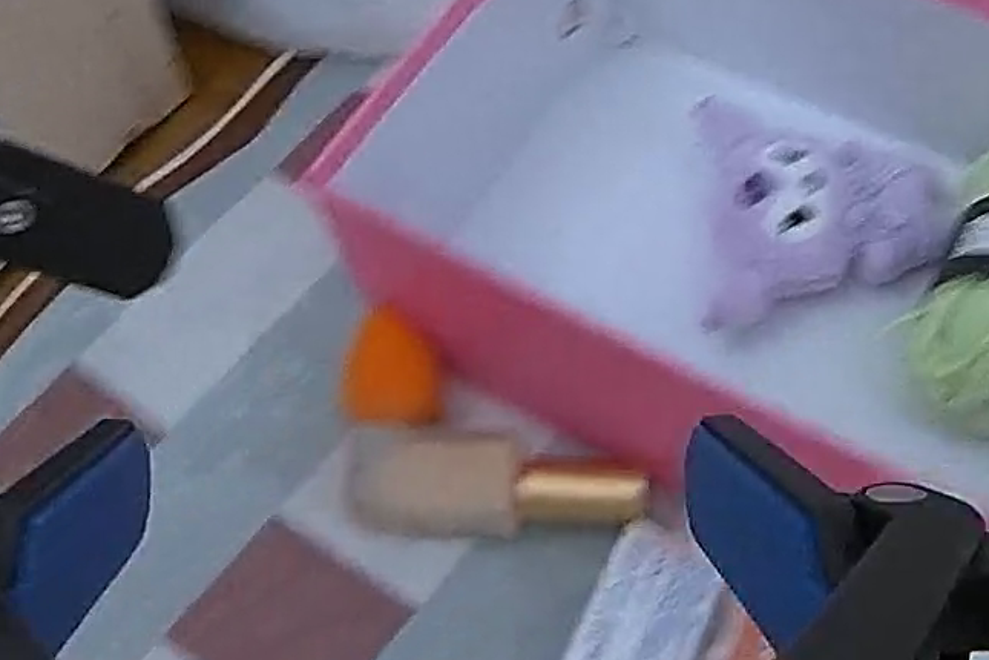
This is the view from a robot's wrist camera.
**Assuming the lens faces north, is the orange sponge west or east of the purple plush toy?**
west

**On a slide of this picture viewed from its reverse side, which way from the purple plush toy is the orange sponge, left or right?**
right

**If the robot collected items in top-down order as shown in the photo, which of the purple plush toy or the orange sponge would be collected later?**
the orange sponge

